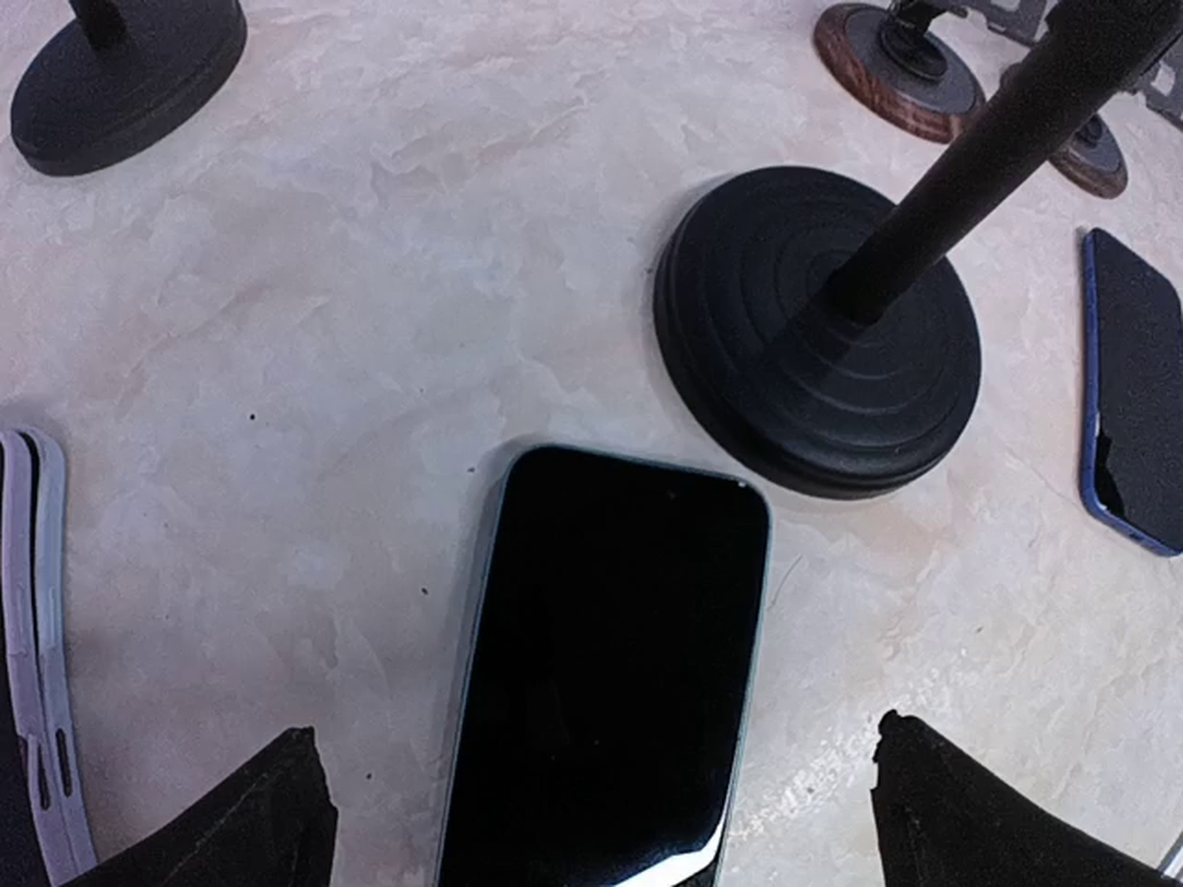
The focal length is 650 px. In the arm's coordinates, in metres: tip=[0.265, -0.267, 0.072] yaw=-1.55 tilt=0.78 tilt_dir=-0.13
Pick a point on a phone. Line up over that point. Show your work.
Phone: at (605, 701)
Going straight down, the gripper lands at: (566, 726)
Gap right in the image ~ 0.009 m
Gap up in the image ~ 0.006 m
Image right, in the arm's axes = (cos(yaw), sin(yaw)) = (cos(-1.55), sin(-1.55)) = (0.021, -1.000)
Image up, in the arm's axes = (-sin(yaw), cos(yaw)) = (1.000, 0.021)
Move = gap right * image right + gap up * image up = 0.009 * (0.021, -1.000) + 0.006 * (1.000, 0.021) = (0.006, -0.009) m
Goal = tip + move = (0.265, -0.267) + (0.006, -0.009) = (0.271, -0.276) m
Distance to move = sqrt(0.006**2 + (-0.009)**2) = 0.011 m
Lined up already (within 0.02 m)? 0.011 < 0.02, so yes
